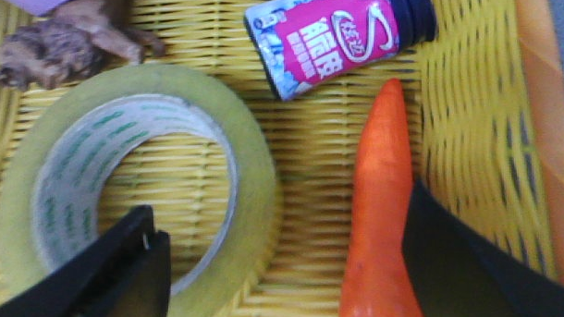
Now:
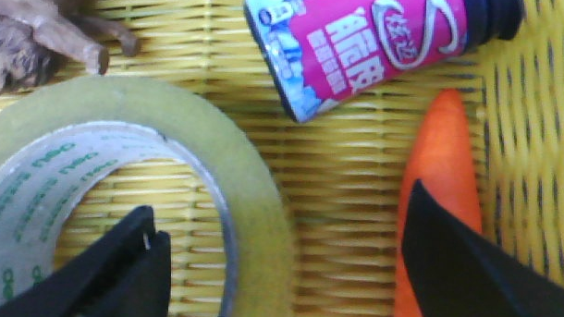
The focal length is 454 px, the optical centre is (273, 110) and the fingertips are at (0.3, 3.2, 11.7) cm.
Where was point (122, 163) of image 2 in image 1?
[151, 135]
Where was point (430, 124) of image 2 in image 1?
[378, 103]
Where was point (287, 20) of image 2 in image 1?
[273, 26]
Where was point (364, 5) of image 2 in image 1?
[326, 15]
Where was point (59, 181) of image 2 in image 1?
[107, 144]
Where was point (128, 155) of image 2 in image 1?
[157, 127]
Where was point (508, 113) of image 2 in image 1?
[435, 96]
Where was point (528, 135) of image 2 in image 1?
[448, 113]
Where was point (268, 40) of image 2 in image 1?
[260, 39]
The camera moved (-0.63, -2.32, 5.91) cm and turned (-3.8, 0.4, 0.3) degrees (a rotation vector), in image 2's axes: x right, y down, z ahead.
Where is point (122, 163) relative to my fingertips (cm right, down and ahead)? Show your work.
Same point in image 1: (151, 135)
Lens distortion: small
Corrected for the turn = (151, 135) rotated by (3.8, -0.4, -0.3) degrees = (148, 106)
Parallax in y = 106 - 163 = -57 px
Pixels from centre = 106 - 110 = -4 px
Depth = (focal length * move down - pixels from centre * move ahead) / parallax = (454 * (-2.32) - (-4) * 5.91) / (-57) = (-1053.28 - (-23.64)) / (-57) = -1029.64 / (-57) = 18.1 cm
Right of the camera = (x - centre x) * depth / focal length = (122 - 273) * 18.1 / 454 = -6.0 cm
Down from the camera = (y - centre y) * depth / focal length = (163 - 110) * 18.1 / 454 = 2.1 cm
Offset = (right, down, depth) - fingertips = (-6.0, 2.1, 18.1) - (0.3, 3.2, 11.7) = (-6.3, -1.1, 6.4) cm
Would the fingertips close on that exact spot? no
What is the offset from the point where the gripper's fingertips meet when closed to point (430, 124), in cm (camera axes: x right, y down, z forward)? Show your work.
Same point in image 1: (378, 103)
Lens distortion: small
Corrected for the turn = (378, 103) rotated by (3.8, -0.4, -0.3) degrees = (375, 72)
Parallax in x = 375 - 430 = -55 px
Pixels from centre = 375 - 273 = 102 px
Depth = (focal length * move right - pixels from centre * move ahead) / parallax = (454 * (-0.63) - 102 * 5.91) / (-55) = (-286.02 - 602.82) / (-55) = -888.84 / (-55) = 16.2 cm
Right of the camera = (x - centre x) * depth / focal length = (430 - 273) * 16.2 / 454 = 5.6 cm
Down from the camera = (y - centre y) * depth / focal length = (124 - 110) * 16.2 / 454 = 0.5 cm
Offset = (right, down, depth) - fingertips = (5.6, 0.5, 16.2) - (0.3, 3.2, 11.7) = (5.3, -2.7, 4.5) cm
Would the fingertips close on that exact spot? no
